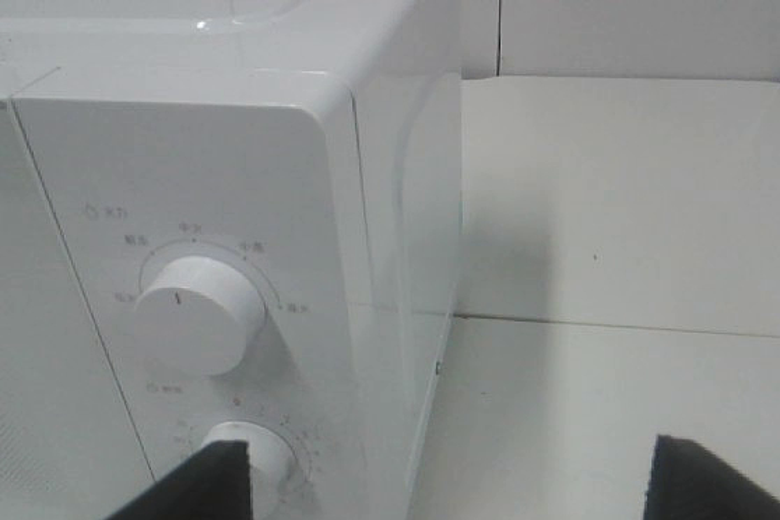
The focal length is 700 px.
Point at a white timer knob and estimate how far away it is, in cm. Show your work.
Pixel: (200, 313)
Opposite edges: (169, 364), (228, 265)
Apparent size = √((228 − 169)² + (364 − 265)²) = 115 px
Real size ≈ 3.9 cm
Depth = focal length × real size ÷ apparent size = 700 × 3.9 ÷ 115 = 23.7 cm
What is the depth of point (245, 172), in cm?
20.7
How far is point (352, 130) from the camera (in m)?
0.23
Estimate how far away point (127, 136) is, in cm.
20.5
